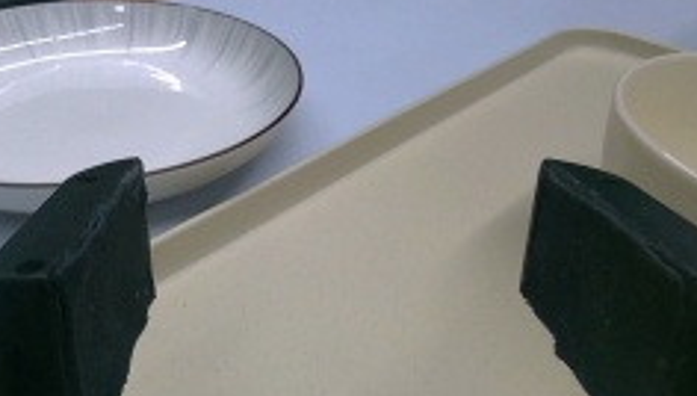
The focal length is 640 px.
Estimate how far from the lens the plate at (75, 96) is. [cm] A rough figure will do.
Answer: 30 centimetres
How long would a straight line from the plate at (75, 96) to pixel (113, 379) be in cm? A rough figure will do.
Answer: 25 centimetres
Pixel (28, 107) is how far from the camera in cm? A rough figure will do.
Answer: 28 centimetres
